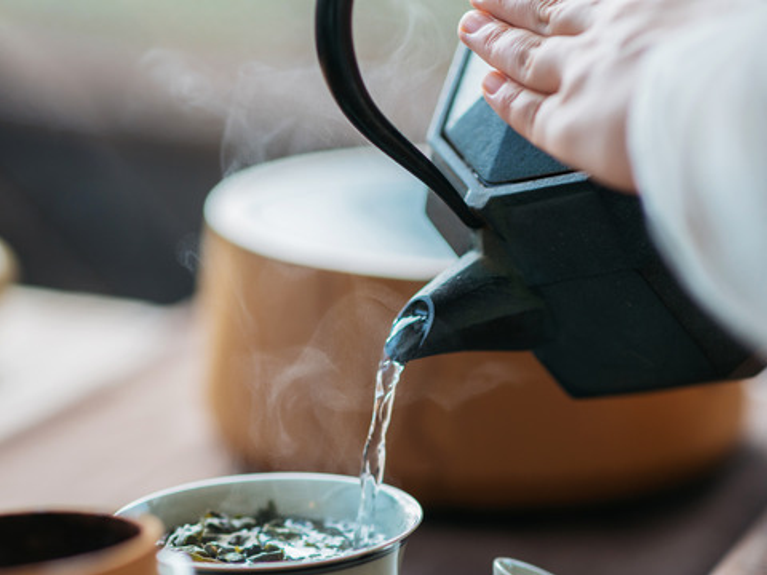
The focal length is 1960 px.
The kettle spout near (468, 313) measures 3.0 centimetres across.
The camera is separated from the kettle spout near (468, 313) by 64.4 centimetres.
